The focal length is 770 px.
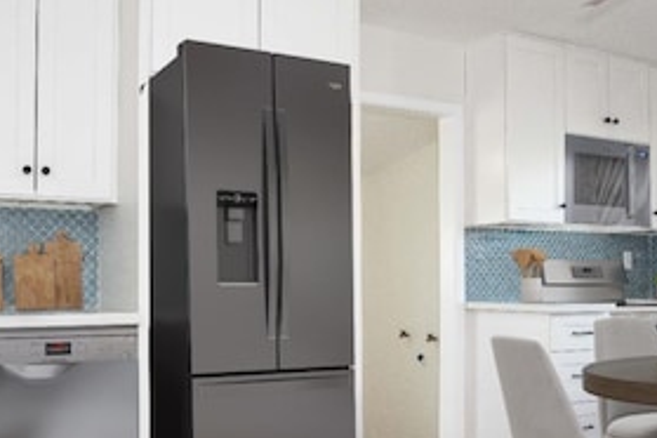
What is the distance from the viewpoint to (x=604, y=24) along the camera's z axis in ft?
15.1

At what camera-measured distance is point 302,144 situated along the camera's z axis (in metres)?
3.28

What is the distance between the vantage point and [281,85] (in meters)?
3.24

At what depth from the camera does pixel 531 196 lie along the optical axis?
4.72m

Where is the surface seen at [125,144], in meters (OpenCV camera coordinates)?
(-0.87, -0.31, 3.28)

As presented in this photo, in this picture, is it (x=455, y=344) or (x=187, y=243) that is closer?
(x=187, y=243)

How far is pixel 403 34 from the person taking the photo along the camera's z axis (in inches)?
185

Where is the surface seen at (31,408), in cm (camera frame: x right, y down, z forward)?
(-107, 68, 268)

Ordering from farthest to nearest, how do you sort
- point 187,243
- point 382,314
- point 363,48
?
1. point 382,314
2. point 363,48
3. point 187,243

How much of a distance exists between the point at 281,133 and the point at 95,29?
0.95 m

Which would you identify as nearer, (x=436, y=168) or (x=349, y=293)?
(x=349, y=293)

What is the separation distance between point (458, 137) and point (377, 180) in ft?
3.26

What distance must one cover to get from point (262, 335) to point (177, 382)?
0.39 metres

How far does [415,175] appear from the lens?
17.5ft

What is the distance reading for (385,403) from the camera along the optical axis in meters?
5.46

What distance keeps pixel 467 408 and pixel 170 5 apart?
9.50ft

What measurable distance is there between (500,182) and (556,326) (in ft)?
3.03

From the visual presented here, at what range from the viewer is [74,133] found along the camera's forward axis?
3.27m

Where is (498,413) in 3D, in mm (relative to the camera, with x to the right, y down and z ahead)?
(963, 1119, 4445)

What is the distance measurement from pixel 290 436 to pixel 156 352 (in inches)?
27.2

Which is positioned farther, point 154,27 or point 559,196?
point 559,196

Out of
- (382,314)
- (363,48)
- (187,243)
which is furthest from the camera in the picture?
(382,314)

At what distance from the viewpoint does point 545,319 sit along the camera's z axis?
4.26 meters
